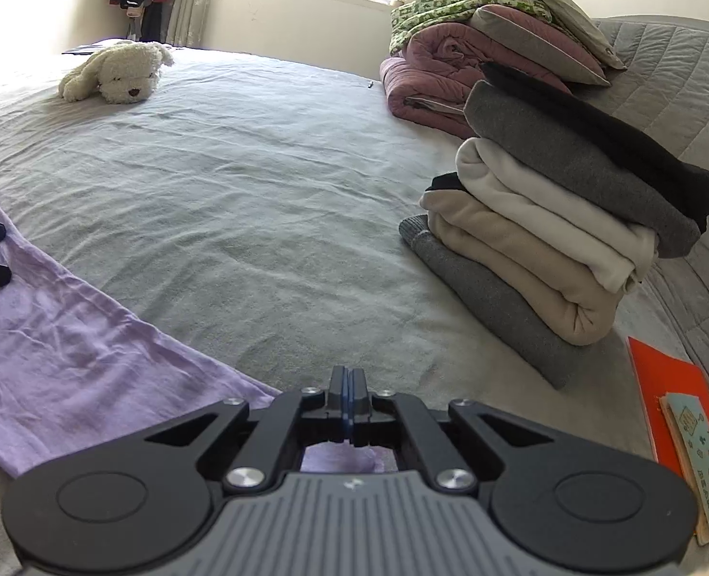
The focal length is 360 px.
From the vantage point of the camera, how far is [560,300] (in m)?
0.238

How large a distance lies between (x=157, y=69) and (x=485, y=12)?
2.429 feet

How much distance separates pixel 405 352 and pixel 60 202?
0.326 metres

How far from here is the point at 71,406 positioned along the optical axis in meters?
0.125

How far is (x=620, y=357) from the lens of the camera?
0.934ft

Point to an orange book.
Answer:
(657, 392)

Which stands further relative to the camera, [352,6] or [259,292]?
[352,6]

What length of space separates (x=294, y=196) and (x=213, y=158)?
123mm

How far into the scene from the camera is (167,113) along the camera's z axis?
0.461 metres

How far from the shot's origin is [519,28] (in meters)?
0.626

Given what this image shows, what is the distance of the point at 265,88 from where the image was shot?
74.2 cm

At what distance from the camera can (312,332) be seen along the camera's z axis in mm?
214

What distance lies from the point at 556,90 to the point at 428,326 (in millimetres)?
198

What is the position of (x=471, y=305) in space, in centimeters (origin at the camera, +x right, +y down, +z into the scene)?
(9.4, 1.4, 27.8)

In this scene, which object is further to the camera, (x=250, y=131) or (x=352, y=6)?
(x=352, y=6)

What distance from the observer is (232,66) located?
91.2cm

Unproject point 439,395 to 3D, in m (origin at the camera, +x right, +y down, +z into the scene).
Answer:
(0.051, 0.065, 0.205)

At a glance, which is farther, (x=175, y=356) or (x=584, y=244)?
(x=584, y=244)
